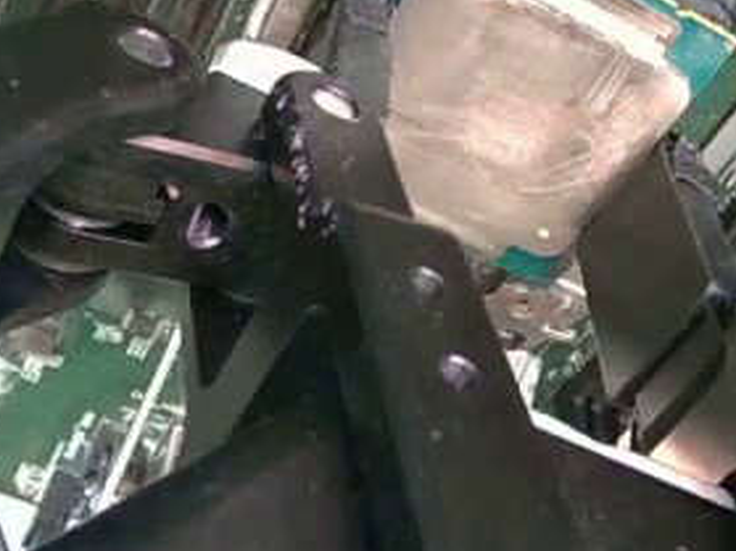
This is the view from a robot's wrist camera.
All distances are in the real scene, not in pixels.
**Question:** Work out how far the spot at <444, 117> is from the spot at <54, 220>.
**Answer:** 6.3 centimeters

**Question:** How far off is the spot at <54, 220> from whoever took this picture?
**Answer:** 10.0 centimeters

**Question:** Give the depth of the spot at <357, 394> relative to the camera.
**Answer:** 7.8 centimeters

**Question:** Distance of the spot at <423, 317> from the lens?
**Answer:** 8.3 centimeters

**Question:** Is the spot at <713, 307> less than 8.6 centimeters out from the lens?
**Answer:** no

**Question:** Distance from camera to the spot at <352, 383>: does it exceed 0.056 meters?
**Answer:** yes

